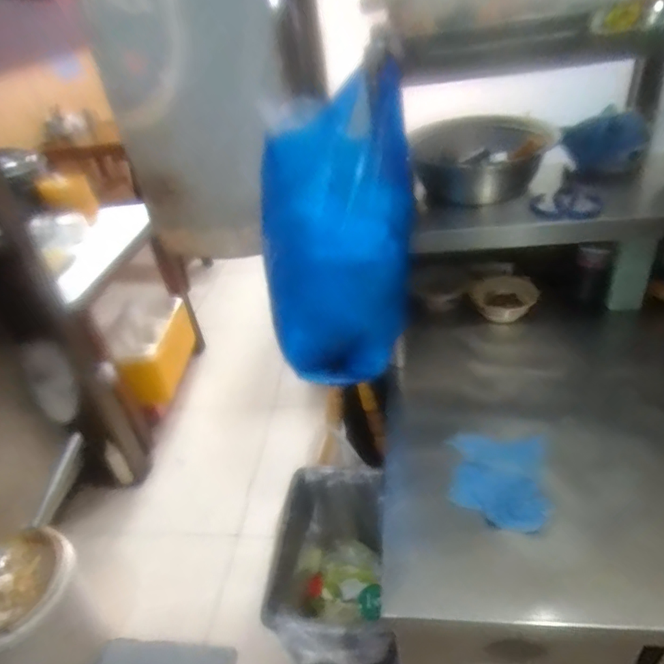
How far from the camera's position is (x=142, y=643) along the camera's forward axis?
1368 mm

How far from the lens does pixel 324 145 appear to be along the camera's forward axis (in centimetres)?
76.9

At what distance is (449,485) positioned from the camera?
31.63 inches

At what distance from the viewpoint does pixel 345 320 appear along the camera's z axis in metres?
0.866

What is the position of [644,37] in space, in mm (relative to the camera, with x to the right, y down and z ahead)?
(441, -416, 722)

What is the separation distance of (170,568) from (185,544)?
0.073 m

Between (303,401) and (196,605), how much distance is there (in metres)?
0.876

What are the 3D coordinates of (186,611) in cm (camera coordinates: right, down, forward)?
(-40.6, 77.9, 142.9)

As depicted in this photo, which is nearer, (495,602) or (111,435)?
(495,602)

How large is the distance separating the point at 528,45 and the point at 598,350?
0.643m

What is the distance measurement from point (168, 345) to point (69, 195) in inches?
30.68

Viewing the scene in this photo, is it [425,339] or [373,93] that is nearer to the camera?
[373,93]

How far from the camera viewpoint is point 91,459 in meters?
1.788

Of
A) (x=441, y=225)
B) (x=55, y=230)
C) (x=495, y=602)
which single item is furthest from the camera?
(x=55, y=230)

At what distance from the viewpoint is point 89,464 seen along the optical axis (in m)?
1.795

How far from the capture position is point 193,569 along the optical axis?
57.66 inches

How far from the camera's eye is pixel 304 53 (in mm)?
1137

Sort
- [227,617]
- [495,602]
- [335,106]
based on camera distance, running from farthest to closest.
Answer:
[227,617]
[335,106]
[495,602]

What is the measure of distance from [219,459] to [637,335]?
1508 millimetres

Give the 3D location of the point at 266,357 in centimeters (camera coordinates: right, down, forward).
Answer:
(-31.0, 12.2, 243.8)

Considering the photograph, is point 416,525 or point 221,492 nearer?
point 416,525

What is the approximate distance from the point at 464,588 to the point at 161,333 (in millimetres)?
1793

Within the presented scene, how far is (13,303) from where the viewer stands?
4.813ft
